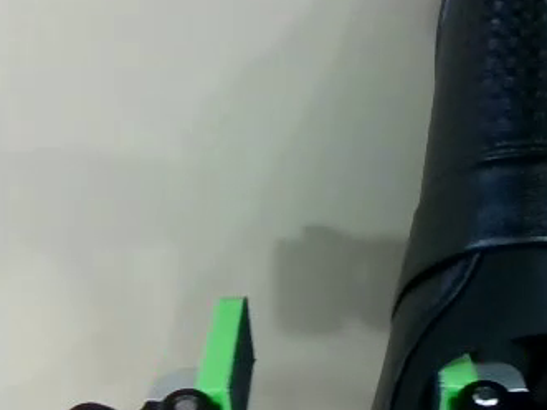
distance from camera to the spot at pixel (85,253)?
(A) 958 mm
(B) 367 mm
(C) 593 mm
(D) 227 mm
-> (D)
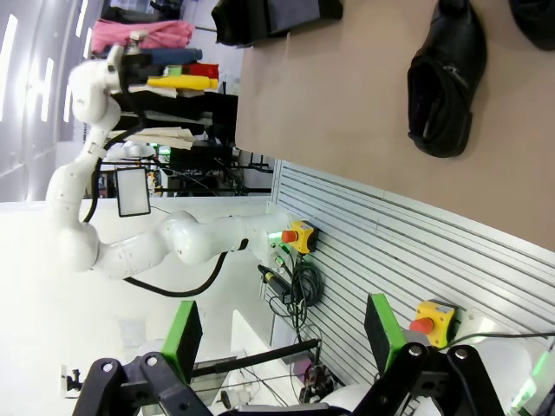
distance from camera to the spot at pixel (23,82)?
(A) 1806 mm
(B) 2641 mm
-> (B)
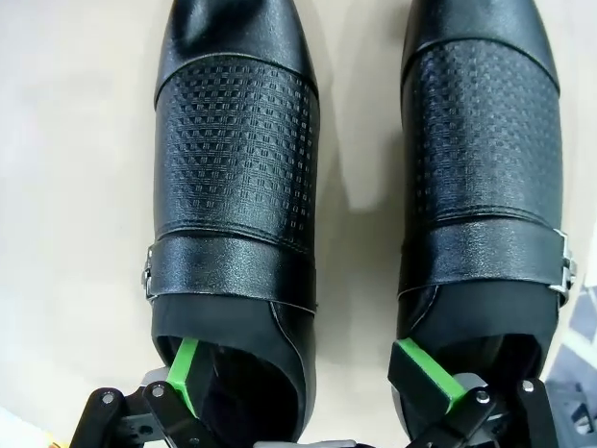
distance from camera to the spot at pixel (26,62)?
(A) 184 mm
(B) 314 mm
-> (A)
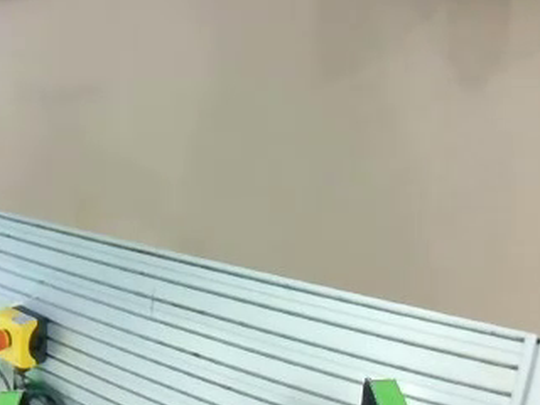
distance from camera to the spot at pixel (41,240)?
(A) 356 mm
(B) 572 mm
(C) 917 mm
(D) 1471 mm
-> (C)
